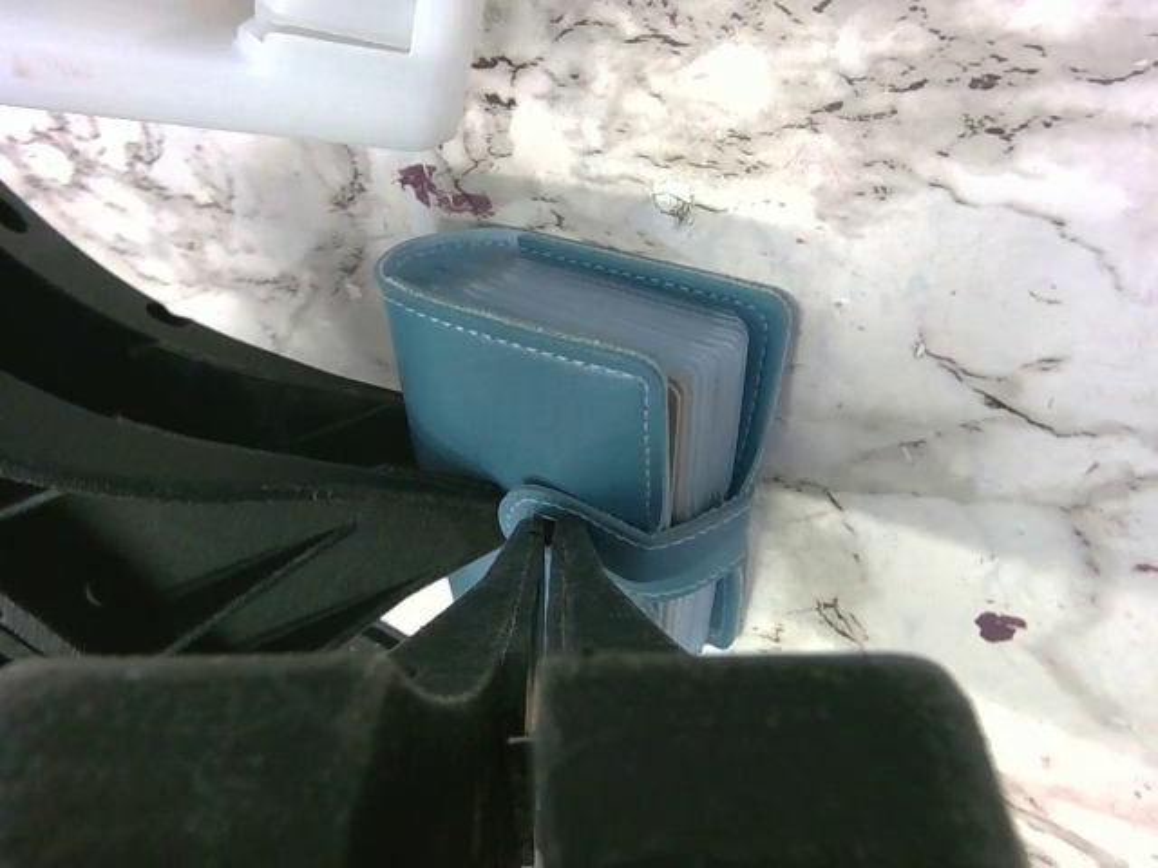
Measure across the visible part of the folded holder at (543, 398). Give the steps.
Real size ≈ 7.3 cm
Edges: (404, 397), (758, 472)
Apparent size = √((758 − 404)² + (472 − 397)²) = 362 px
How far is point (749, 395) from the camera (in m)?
0.128
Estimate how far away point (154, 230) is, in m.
0.215
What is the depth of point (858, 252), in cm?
11.0
